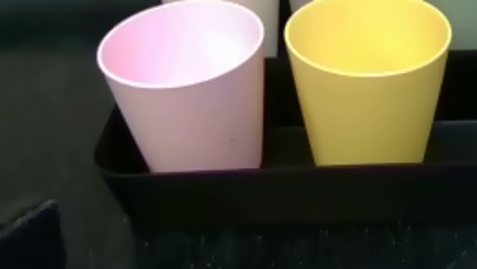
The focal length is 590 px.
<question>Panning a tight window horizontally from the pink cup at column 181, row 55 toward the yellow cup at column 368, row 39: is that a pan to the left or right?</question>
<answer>Right.</answer>
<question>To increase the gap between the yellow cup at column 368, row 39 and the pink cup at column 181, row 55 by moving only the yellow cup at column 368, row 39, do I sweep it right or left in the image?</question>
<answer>Right.</answer>
